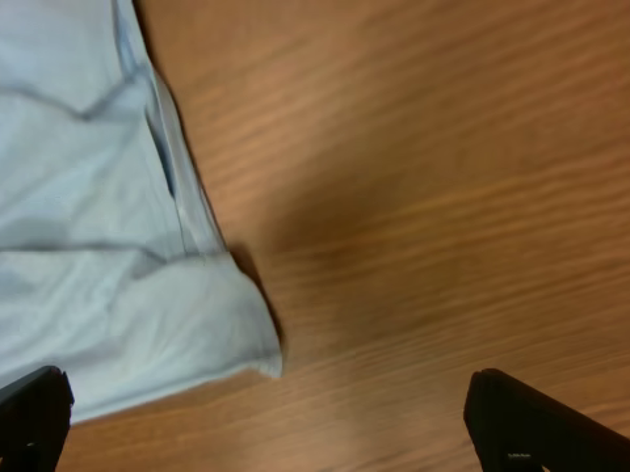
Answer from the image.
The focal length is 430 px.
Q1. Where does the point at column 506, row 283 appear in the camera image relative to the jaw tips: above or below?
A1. Above

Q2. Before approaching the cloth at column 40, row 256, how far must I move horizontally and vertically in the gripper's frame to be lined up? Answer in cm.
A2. Left by 15.9 centimetres, then down by 6.5 centimetres

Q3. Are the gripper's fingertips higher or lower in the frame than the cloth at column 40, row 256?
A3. Lower

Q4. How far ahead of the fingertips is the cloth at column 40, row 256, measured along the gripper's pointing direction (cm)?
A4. ~18.8 centimetres

